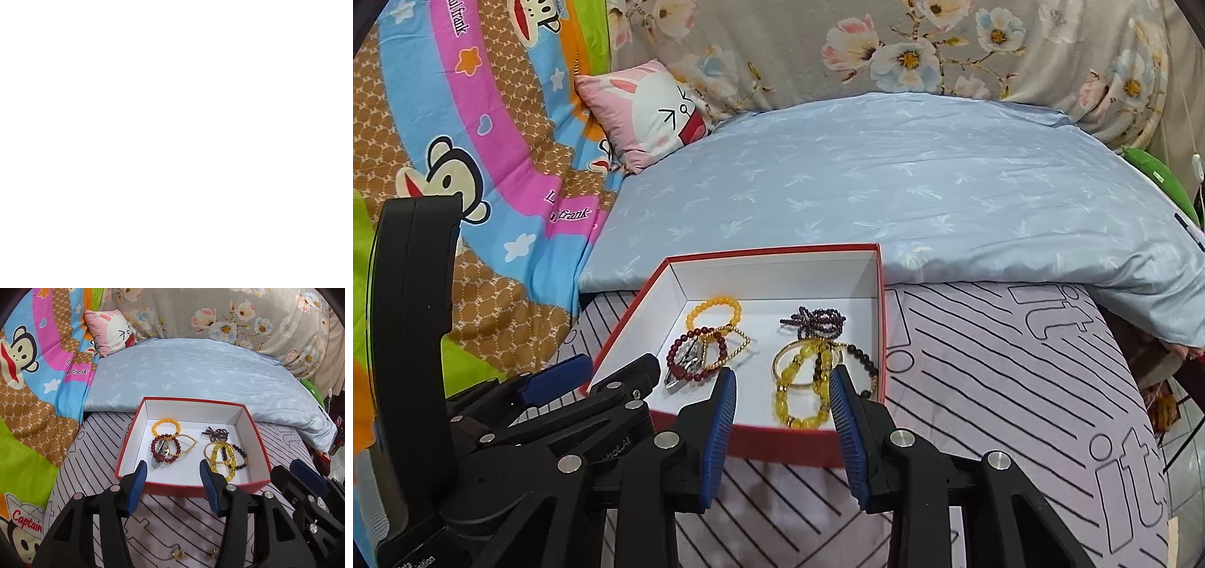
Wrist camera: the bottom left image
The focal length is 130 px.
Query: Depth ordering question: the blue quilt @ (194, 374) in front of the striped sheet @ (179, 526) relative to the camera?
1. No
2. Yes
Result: 1
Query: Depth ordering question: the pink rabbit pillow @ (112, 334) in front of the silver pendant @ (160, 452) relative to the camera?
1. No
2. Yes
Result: 1
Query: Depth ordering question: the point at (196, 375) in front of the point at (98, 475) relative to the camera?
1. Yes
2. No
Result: 2
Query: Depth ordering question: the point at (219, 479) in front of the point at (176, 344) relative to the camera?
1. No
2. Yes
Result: 2
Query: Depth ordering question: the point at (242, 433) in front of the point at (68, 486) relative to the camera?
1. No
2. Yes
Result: 1
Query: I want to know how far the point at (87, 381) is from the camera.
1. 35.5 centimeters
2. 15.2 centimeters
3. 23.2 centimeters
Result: 1
